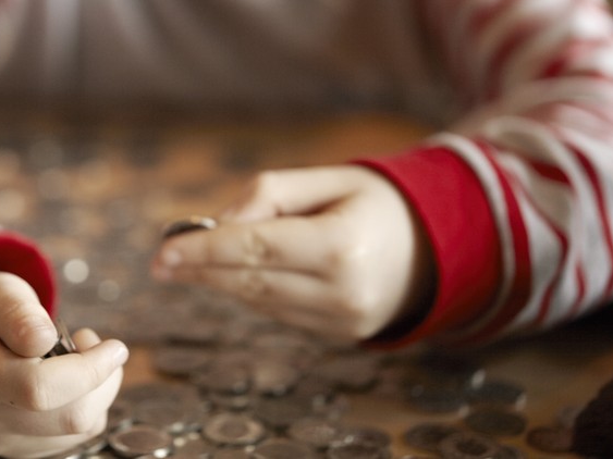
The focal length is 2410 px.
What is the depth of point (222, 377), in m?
0.962
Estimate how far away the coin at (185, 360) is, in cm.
97.8
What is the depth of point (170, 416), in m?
0.935
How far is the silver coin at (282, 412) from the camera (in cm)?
94.1
